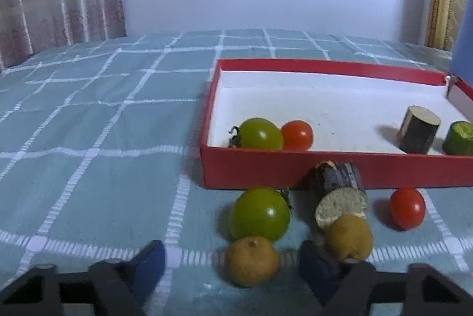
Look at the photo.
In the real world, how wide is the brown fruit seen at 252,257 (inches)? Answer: About 1.0 inches.
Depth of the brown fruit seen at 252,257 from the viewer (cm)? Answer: About 14.2 centimetres.
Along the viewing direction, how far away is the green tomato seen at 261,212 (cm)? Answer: About 15.9 centimetres.
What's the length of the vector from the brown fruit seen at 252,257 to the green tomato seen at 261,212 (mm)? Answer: About 26 millimetres.
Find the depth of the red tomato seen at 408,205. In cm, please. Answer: About 17.1 centimetres.
